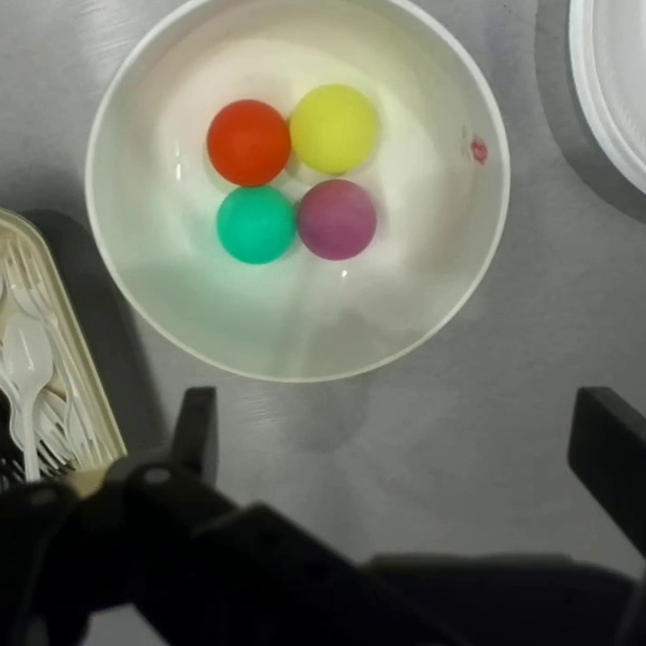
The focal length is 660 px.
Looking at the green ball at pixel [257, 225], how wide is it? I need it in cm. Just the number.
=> 3.9
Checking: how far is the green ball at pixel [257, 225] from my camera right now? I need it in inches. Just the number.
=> 12.6
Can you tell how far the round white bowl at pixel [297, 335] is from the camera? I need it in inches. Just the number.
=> 13.4
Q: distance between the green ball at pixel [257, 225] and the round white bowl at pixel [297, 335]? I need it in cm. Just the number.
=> 6.2
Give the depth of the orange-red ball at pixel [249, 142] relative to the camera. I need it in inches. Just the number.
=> 11.9
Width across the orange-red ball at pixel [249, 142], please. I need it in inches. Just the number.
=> 1.5
